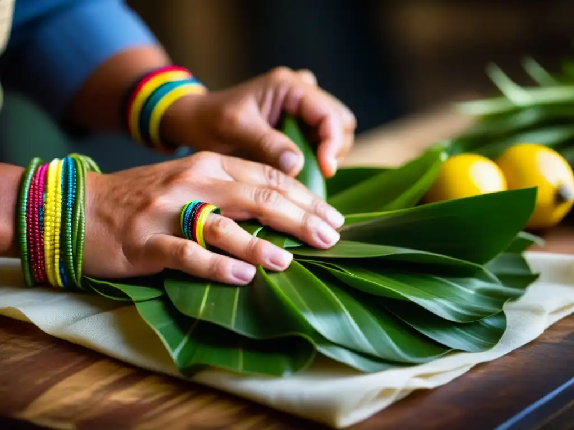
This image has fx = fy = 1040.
What's the end-to-end length of the beaded bracelet at (x=53, y=221)?
Answer: It comes to about 8.6 centimeters.
Actual length of the striped beaded ring at (x=195, y=220), please.
Answer: 2.7 centimeters, roughly.
Quick one: depth of the large green leaf at (x=256, y=315)?
Answer: Its depth is about 64.6 centimeters.
What's farther from the viewpoint: the pile of leaves at (x=354, y=280) or the yellow fruit at (x=466, y=178)?
Answer: I think the yellow fruit.
I'd like the distance from the camera to the beaded bracelet at (x=53, y=221).
Answer: 70.9 centimeters from the camera.
